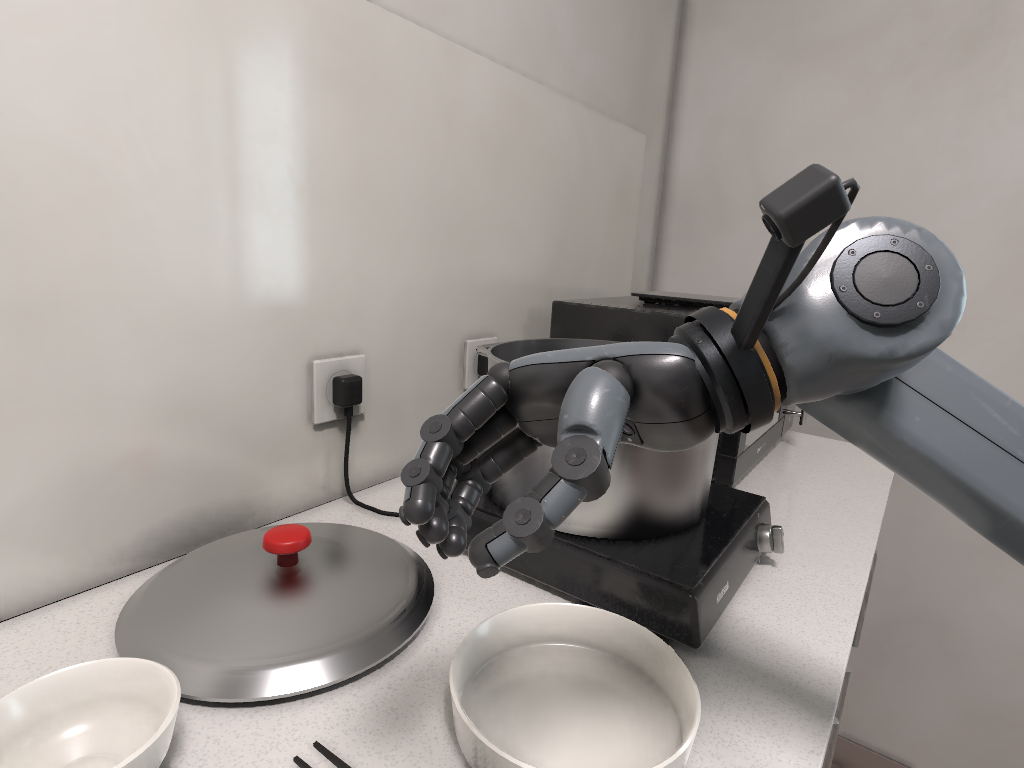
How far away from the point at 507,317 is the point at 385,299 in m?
0.30

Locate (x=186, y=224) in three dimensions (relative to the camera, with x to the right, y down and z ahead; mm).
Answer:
(-330, -162, 596)

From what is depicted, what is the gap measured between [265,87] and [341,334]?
295 mm

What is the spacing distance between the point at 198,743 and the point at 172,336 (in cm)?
37.9

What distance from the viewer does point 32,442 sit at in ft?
1.72

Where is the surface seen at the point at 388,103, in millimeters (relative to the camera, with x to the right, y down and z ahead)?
(-162, -369, 773)

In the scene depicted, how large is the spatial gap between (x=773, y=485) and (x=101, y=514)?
0.93m

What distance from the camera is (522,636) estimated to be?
0.53 metres

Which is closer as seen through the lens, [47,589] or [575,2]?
[47,589]

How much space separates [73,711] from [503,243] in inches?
32.69

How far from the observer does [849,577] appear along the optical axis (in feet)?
2.27

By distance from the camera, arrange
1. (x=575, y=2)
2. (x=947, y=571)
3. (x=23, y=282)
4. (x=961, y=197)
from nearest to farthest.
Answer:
(x=23, y=282) < (x=575, y=2) < (x=961, y=197) < (x=947, y=571)

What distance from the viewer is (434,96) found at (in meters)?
0.84

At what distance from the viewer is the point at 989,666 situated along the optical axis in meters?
1.27

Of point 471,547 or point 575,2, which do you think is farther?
point 575,2

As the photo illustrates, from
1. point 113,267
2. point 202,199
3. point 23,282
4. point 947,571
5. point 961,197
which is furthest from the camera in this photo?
point 947,571

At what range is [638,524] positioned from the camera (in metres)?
0.60

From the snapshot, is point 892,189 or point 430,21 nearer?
point 430,21

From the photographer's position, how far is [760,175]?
1.40 meters

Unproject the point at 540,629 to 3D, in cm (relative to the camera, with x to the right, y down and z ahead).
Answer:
(2.6, 22.2, 53.1)

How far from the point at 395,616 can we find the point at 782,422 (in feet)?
3.03

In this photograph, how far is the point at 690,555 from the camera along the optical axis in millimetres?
589

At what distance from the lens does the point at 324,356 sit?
29.96 inches
